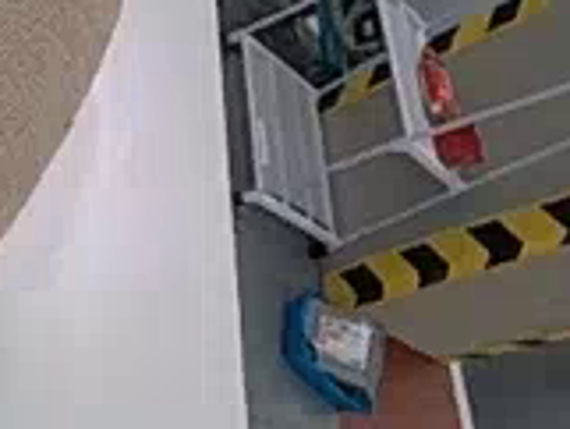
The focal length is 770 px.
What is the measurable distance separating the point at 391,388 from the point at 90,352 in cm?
222.1

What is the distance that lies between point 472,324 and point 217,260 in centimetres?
218.2

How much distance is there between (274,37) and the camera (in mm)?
2539

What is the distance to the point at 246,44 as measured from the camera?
2231 millimetres

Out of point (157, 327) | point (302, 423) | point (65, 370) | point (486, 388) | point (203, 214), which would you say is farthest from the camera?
point (486, 388)

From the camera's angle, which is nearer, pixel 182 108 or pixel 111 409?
pixel 111 409

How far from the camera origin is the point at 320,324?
6.639 ft

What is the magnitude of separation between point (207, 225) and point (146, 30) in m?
0.116

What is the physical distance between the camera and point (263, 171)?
2.083 m

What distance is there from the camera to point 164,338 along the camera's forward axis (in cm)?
34.8

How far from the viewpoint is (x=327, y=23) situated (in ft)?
8.734

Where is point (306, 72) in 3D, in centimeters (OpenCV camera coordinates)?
(6.1, -48.2, 265.4)

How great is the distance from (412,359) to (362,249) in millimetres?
607

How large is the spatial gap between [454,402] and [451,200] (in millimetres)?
1023

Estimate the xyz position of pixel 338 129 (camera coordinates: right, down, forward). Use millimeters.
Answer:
(155, -267, 2468)

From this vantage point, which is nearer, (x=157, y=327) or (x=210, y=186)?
(x=157, y=327)

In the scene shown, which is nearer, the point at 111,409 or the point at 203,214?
the point at 111,409

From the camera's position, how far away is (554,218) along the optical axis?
198.4 cm

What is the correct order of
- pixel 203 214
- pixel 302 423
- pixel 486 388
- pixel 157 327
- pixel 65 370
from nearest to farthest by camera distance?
pixel 65 370 → pixel 157 327 → pixel 203 214 → pixel 302 423 → pixel 486 388

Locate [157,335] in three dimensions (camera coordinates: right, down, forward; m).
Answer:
(-0.059, 0.055, 0.345)

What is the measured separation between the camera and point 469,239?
208.5 centimetres

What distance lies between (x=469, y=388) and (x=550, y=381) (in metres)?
1.153

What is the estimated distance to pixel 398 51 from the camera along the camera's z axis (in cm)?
198.5
